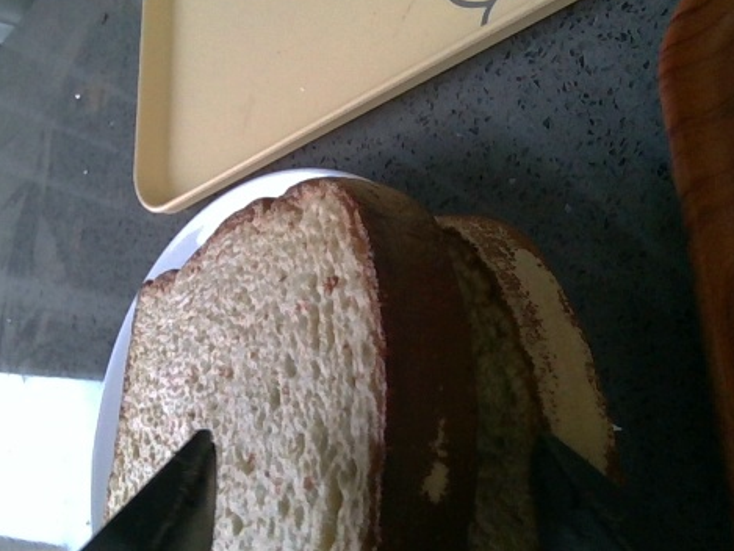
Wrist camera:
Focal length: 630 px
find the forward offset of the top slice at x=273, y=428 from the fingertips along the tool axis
1.4 cm
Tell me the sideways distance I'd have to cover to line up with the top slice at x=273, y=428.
1.7 cm to the left
